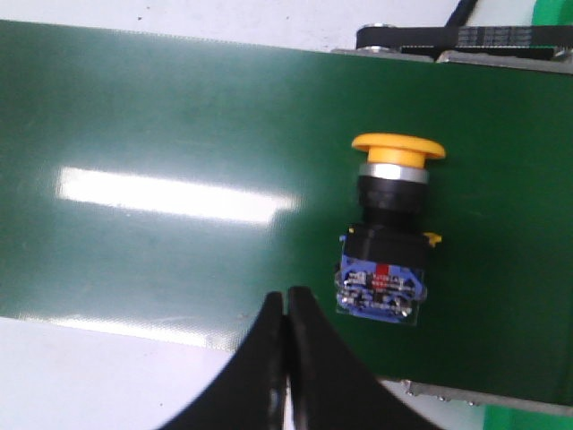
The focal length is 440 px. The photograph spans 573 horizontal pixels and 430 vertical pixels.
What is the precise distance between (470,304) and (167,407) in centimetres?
19.5

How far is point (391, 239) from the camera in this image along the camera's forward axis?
0.591 ft

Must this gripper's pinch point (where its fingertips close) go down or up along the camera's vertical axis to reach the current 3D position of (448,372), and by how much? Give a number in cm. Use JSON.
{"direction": "down", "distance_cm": 4.4}

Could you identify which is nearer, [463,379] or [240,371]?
[240,371]

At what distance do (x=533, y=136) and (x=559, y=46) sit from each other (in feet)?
0.147

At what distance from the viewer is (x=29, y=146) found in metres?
0.219

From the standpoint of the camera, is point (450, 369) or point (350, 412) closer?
point (350, 412)

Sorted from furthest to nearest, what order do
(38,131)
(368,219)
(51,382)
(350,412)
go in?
(51,382)
(38,131)
(368,219)
(350,412)

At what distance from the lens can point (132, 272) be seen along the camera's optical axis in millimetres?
214

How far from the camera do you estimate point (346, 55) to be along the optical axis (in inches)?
8.32

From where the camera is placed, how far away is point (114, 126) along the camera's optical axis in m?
0.217

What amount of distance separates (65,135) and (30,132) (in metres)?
0.018

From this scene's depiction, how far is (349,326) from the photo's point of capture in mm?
206

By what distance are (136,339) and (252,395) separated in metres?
0.241

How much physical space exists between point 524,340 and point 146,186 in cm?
18.9

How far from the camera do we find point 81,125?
0.218m

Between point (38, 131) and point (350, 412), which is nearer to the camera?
point (350, 412)

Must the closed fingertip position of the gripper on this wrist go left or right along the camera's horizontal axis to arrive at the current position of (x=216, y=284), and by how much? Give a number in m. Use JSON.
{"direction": "left", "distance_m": 0.035}

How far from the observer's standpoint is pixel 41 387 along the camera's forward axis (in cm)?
28.8

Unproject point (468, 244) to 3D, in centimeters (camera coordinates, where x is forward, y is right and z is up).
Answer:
(20.4, 8.5, -1.8)

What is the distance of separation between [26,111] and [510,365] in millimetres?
259

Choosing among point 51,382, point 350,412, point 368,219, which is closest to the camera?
point 350,412

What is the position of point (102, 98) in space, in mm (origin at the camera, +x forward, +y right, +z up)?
(217, -89, 52)

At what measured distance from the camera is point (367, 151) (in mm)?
208

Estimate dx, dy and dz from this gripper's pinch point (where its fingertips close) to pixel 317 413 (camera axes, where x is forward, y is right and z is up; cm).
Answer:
(-5.3, 0.2, 0.2)

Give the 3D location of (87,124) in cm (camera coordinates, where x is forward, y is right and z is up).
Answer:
(21.7, -9.6, 3.9)

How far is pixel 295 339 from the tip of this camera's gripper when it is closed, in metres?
0.026
